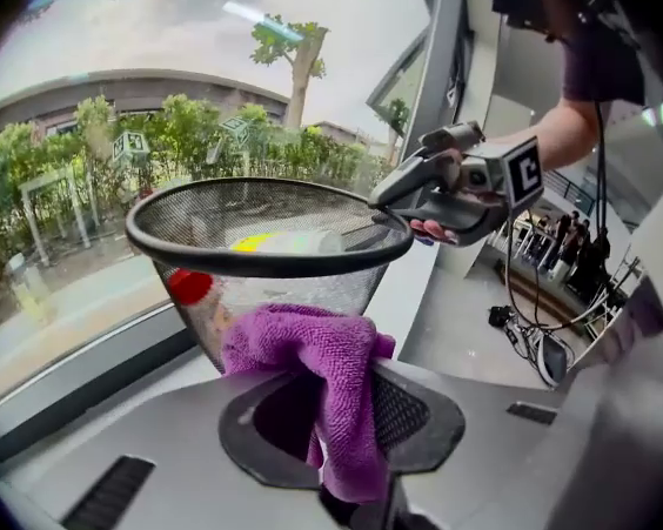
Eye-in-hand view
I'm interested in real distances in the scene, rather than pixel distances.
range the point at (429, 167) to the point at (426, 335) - 97 cm
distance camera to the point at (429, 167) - 17 cm
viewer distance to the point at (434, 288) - 126 cm
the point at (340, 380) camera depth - 7 cm
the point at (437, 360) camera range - 76 cm
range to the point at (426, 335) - 88 cm
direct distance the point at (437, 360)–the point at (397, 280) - 58 cm
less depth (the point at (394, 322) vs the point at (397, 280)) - the point at (394, 322)
